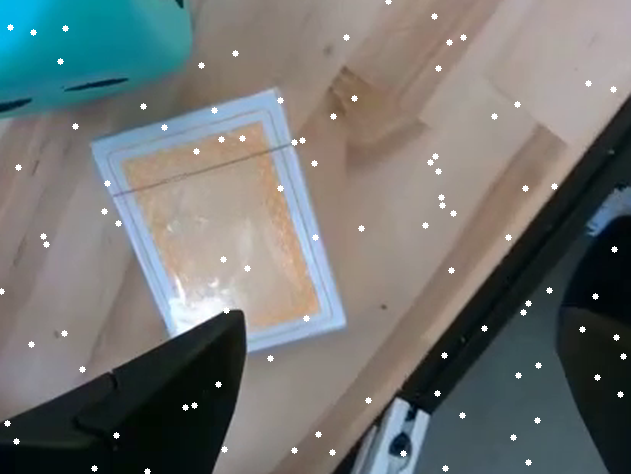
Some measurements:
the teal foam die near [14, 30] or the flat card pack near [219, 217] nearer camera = teal foam die
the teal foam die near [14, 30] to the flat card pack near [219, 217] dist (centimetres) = 8.5
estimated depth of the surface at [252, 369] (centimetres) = 21.5
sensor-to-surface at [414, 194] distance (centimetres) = 19.1
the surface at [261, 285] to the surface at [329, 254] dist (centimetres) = 3.1
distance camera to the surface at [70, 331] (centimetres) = 21.3
